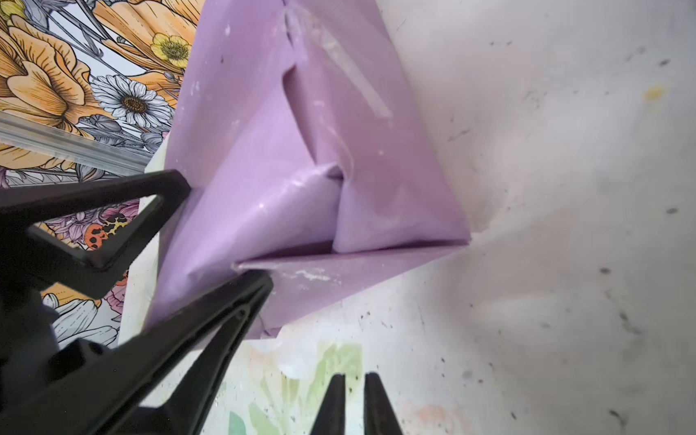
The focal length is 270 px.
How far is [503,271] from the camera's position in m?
0.105

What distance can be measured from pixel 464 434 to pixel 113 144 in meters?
0.828

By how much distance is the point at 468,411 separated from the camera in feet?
0.338

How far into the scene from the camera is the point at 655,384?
73mm

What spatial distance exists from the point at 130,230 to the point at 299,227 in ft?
0.407

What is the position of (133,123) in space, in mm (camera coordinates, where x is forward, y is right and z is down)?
(591, -445, -182)

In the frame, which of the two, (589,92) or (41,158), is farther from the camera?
(41,158)

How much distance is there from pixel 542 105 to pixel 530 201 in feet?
0.120

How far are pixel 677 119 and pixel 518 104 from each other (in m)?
0.046

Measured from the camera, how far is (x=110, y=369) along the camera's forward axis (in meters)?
0.075

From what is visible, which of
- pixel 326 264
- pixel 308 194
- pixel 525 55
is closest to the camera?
pixel 308 194

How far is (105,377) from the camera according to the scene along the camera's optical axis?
0.073 metres

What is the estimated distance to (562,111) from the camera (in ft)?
0.341

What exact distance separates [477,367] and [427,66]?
14.1cm

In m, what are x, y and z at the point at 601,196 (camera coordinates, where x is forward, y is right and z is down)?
(0.091, 0.085, -0.007)

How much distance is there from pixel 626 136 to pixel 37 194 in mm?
224

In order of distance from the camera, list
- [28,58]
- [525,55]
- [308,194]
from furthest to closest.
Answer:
[28,58] > [525,55] > [308,194]

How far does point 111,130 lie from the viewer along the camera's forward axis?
0.606 m

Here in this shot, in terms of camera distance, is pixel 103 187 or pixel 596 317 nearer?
pixel 596 317

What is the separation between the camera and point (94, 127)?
0.596 metres

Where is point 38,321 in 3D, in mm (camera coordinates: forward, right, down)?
(128, -144, 45)

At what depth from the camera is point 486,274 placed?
0.358 feet

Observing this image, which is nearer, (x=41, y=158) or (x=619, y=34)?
(x=619, y=34)
